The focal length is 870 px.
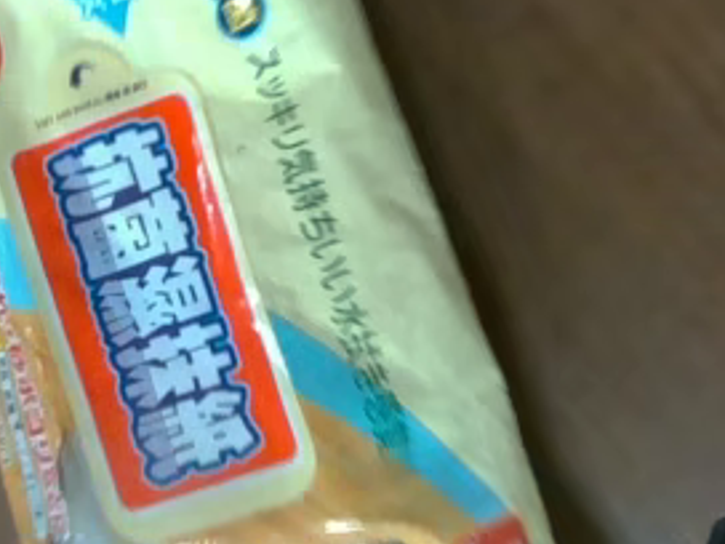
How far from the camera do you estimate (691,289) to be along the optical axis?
202 millimetres

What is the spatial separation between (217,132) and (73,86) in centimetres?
3.5

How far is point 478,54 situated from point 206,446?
0.11m

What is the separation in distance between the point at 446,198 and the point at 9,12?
0.362 feet

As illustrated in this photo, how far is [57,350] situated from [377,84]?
0.09m

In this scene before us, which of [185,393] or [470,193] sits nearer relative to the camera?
[185,393]

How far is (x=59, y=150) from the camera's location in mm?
189

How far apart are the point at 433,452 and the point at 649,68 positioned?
0.322ft

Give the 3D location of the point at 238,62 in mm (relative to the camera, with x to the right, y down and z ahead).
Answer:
(-27, -45, 183)

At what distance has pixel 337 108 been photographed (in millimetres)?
183

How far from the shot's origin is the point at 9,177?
7.40 inches

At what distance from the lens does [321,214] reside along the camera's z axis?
7.16 inches

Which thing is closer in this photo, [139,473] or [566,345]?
[139,473]

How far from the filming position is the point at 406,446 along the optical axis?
0.18 metres

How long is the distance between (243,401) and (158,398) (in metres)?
0.02

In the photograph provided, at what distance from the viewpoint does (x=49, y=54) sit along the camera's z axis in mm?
189

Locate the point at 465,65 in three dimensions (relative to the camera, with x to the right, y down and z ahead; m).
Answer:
(0.024, -0.049, 0.204)

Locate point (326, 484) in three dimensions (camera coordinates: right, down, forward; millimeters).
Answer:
(-8, 44, 181)

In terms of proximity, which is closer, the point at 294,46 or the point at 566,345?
the point at 294,46

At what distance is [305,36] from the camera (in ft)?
0.60

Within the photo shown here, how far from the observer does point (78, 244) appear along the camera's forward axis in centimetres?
18.8
